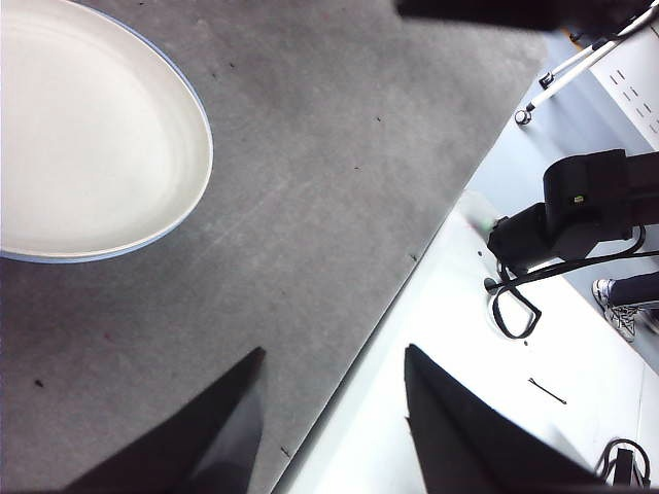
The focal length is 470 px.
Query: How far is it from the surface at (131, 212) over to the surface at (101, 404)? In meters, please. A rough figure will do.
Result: 0.12 m
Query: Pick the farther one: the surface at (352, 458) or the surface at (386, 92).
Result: The surface at (386, 92) is more distant.
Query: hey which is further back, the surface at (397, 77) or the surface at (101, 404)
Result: The surface at (397, 77), it's more distant.
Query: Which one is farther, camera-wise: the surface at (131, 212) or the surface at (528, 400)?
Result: The surface at (528, 400), by depth.
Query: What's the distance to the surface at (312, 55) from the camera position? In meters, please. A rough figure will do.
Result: Roughly 0.49 m.
